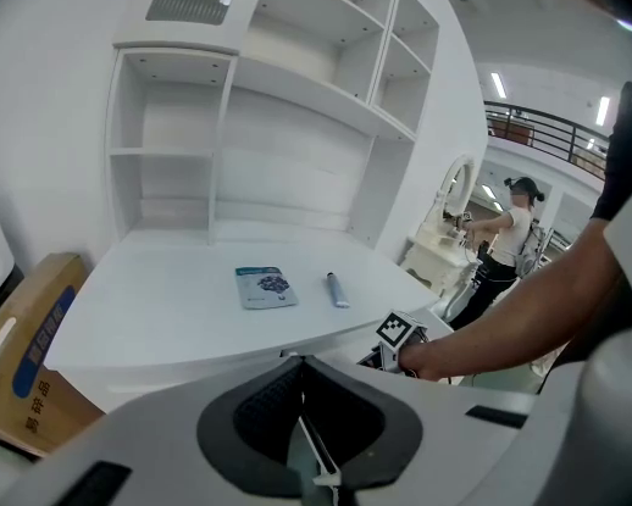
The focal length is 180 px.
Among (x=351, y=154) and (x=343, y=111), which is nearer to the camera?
(x=343, y=111)

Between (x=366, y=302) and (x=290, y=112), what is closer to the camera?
(x=366, y=302)

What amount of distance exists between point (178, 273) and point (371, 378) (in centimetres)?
42.5

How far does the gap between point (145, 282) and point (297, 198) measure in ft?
2.183

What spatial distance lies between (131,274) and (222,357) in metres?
0.289

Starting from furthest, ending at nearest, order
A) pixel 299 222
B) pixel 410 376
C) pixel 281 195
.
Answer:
pixel 299 222 > pixel 281 195 > pixel 410 376

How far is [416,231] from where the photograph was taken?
58.85 inches

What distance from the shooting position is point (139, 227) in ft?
1.465

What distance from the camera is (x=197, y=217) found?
626 millimetres

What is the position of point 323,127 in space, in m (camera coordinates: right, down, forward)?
(0.041, -0.537, 0.715)

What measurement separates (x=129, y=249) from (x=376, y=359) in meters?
0.645

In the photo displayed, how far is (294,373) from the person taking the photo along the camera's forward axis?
0.090 m

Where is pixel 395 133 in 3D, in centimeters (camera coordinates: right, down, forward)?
(32.6, -48.3, 65.8)

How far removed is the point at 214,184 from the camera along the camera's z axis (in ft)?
1.393

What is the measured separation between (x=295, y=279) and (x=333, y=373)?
1.246 feet

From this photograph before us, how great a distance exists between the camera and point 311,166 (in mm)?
779

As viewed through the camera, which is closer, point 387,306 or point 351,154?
point 387,306

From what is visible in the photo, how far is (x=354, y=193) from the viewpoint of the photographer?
0.959 metres

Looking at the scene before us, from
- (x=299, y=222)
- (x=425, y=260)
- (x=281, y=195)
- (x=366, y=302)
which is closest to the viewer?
(x=366, y=302)

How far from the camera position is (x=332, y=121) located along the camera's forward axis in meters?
0.718

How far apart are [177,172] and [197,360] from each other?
2.073ft

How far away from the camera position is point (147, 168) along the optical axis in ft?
1.516

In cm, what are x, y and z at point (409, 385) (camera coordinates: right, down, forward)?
(3.9, 5.4, 6.1)
